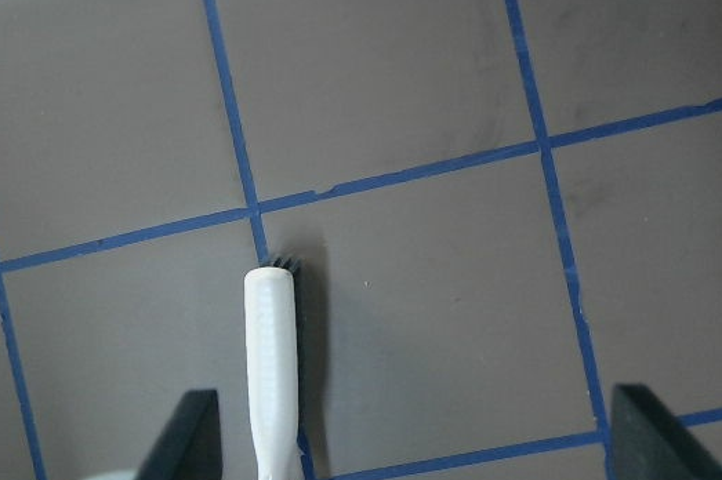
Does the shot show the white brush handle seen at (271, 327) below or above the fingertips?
Above
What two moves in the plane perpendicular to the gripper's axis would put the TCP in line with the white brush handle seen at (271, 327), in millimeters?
Left 83mm, then down 89mm
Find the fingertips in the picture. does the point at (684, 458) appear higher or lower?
Lower
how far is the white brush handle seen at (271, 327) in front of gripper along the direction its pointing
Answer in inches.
12.2in
